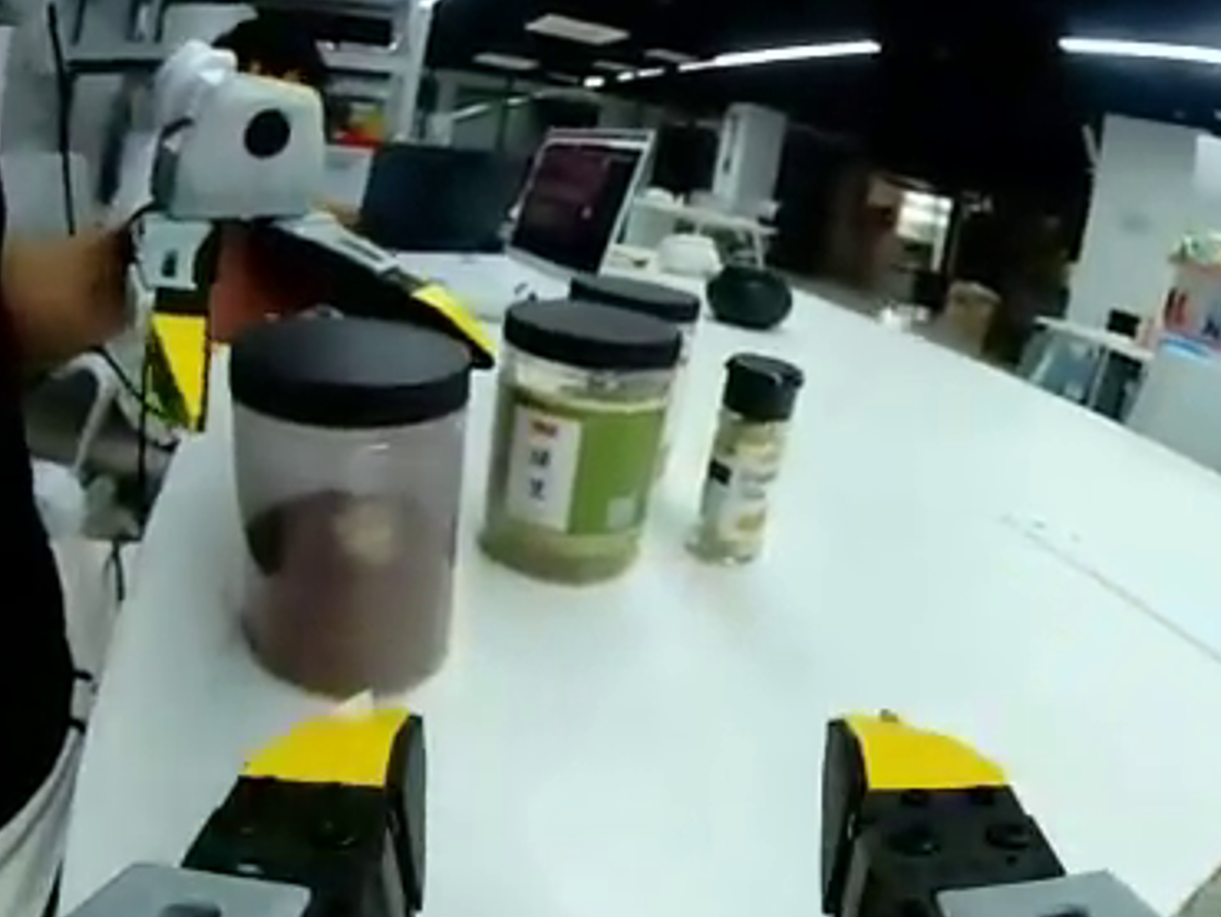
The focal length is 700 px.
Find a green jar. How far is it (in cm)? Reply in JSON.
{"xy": [589, 367], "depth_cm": 29.5}
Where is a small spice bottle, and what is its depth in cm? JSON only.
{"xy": [763, 384], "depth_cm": 34.1}
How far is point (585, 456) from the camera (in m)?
0.302
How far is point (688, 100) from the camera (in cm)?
552.0
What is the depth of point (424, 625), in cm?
23.1
